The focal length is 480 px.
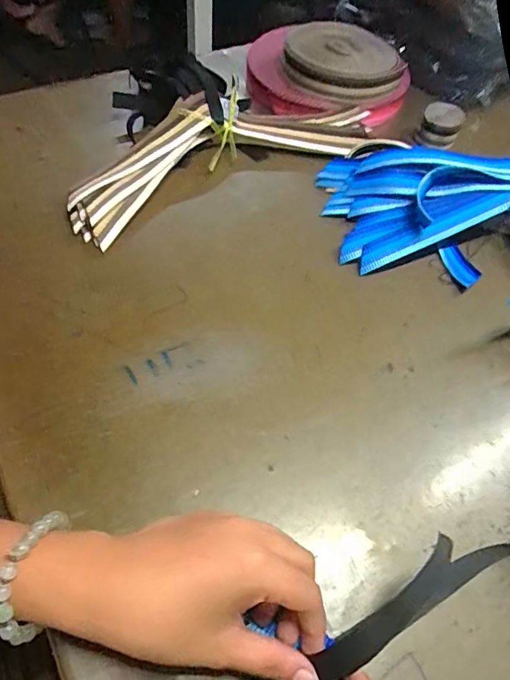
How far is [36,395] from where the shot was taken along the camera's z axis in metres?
0.349

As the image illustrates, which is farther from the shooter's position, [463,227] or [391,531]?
[463,227]

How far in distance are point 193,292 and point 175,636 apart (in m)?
0.259

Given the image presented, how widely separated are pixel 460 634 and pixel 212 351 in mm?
244

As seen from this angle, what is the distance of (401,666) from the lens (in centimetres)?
27.1

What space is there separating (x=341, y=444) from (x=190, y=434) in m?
0.108

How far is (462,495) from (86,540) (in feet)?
0.799

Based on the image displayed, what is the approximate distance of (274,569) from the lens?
232 mm

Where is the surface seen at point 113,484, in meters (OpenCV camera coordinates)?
(-0.092, 0.094, 0.315)

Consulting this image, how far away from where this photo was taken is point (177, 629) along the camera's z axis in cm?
22.4

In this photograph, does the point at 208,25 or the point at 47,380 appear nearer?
the point at 47,380

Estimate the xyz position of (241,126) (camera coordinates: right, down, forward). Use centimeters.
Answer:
(-1.4, -22.9, 51.7)

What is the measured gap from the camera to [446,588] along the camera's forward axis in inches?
11.61

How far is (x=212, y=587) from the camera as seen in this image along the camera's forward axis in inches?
8.87

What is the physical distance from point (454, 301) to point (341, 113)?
26.1cm

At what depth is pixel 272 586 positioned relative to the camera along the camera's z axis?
0.754 ft

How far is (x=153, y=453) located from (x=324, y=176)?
0.337m

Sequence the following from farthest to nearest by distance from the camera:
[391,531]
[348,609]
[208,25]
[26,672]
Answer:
[208,25]
[26,672]
[391,531]
[348,609]

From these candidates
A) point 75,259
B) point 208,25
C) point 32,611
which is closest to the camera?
point 32,611

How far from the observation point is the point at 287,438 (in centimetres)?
34.2

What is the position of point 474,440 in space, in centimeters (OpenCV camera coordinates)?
(16.1, 7.4, 35.5)

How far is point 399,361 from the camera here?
0.387m

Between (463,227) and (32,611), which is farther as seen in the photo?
(463,227)
